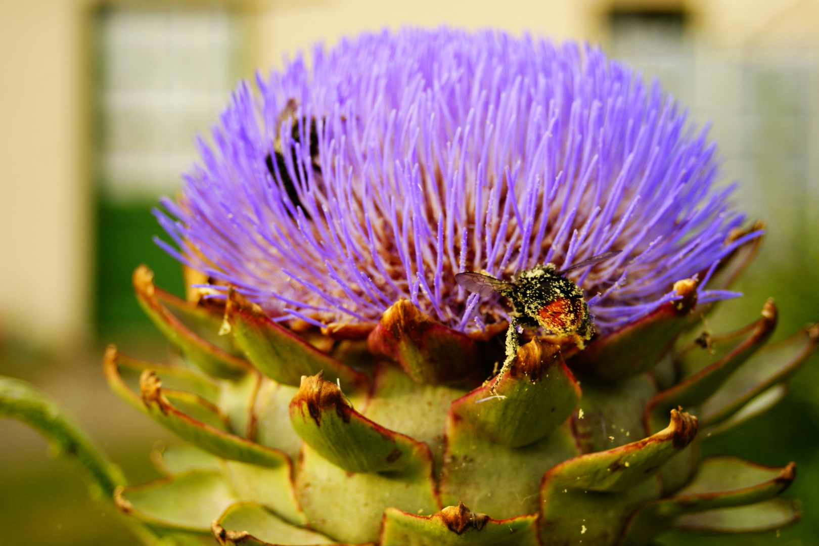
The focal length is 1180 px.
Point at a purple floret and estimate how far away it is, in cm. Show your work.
Position in the image: (452, 180)
Opposite edges: (166, 200), (730, 188)
Apparent size = √((730 - 166)² + (200 - 188)²) = 564 px
True size ≈ 9.0 cm
Distance = focal length · true size / apparent size = 1180 · 9.0 / 564 = 18.8 cm
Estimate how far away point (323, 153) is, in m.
0.186
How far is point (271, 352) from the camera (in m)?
0.180
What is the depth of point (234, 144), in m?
0.198
